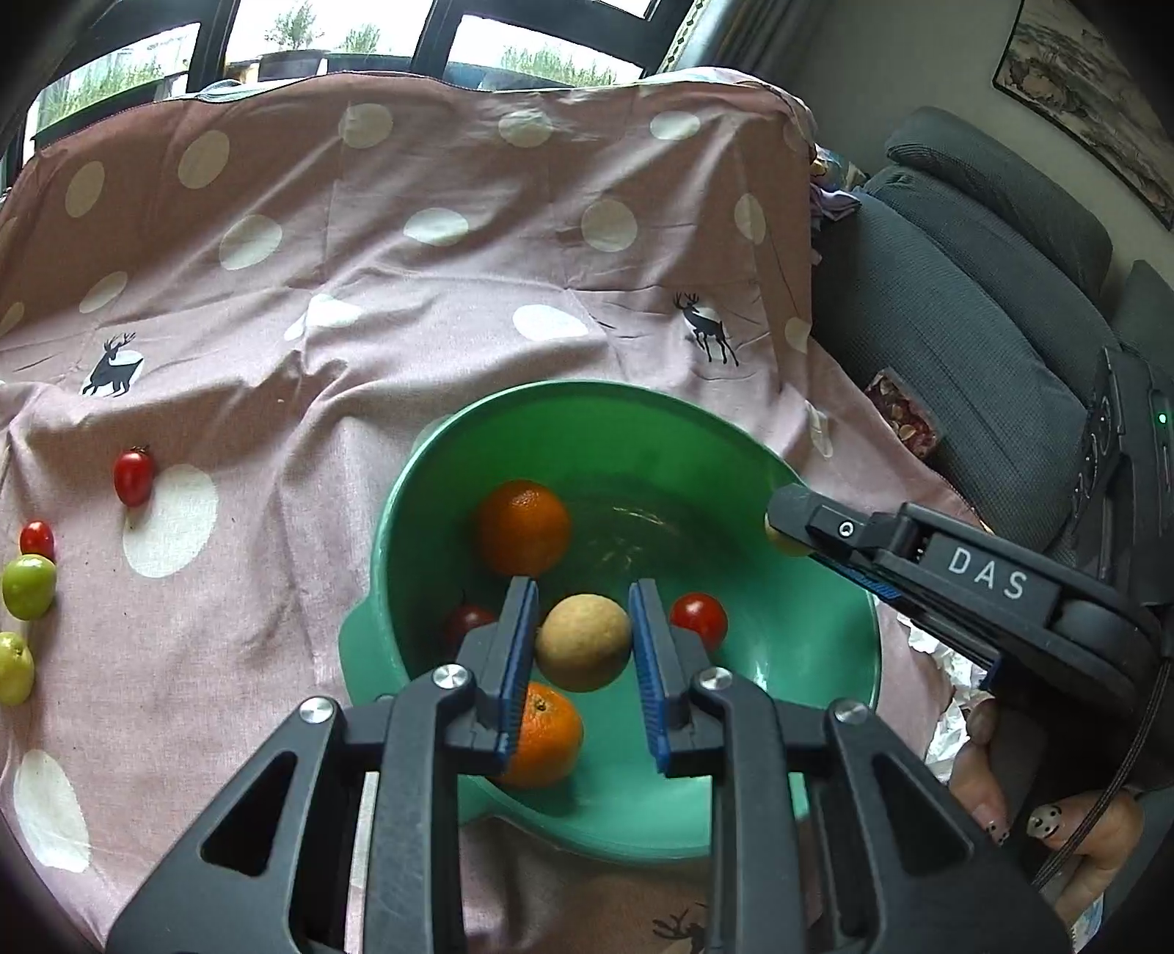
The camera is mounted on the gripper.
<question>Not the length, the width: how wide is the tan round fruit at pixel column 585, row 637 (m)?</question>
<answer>0.023 m</answer>
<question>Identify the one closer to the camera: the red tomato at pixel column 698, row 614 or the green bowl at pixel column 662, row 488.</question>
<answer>the red tomato</answer>
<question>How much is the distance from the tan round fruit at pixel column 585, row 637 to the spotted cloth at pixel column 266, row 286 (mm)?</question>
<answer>387 mm</answer>
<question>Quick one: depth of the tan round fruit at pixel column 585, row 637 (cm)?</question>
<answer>10.4 cm</answer>
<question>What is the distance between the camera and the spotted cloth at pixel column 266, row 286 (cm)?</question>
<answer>28.6 cm</answer>
